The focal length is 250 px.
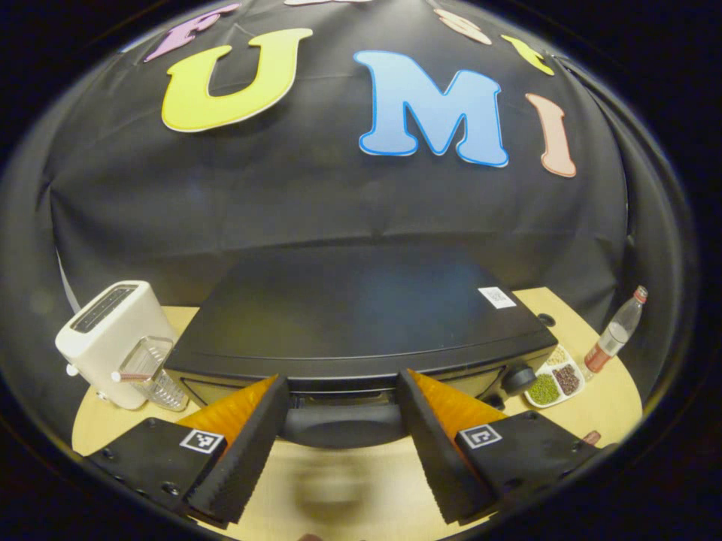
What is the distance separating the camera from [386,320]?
19.5 cm

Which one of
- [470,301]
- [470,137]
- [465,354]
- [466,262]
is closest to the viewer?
[465,354]

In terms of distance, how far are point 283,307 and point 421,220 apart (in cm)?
35.1

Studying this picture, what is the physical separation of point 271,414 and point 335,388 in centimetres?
5.3

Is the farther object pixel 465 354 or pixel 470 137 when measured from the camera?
pixel 470 137

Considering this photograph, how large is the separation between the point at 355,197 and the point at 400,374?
36.8 cm

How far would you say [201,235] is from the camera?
40.6 cm

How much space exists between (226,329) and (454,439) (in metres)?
0.19

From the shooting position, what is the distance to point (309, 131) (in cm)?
35.4

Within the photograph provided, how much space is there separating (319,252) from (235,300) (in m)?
0.15

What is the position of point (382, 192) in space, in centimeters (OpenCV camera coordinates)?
(4.2, -16.5, 42.7)

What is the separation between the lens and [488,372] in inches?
6.17

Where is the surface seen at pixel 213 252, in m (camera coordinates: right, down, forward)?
(-0.303, -0.044, 0.428)

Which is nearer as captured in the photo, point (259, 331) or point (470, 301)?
point (259, 331)

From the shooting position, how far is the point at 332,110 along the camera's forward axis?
340 millimetres

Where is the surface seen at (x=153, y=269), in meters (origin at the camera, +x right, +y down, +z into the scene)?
(-0.497, -0.007, 0.421)

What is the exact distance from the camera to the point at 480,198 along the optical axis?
45.3cm

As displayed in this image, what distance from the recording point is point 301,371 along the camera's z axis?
14.1 centimetres

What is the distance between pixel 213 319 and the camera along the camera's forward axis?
18.9 centimetres

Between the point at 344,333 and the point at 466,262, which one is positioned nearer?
the point at 344,333

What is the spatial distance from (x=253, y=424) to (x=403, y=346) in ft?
0.39

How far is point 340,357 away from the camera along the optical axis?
156 millimetres

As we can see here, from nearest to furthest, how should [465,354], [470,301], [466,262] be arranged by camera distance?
[465,354] → [470,301] → [466,262]
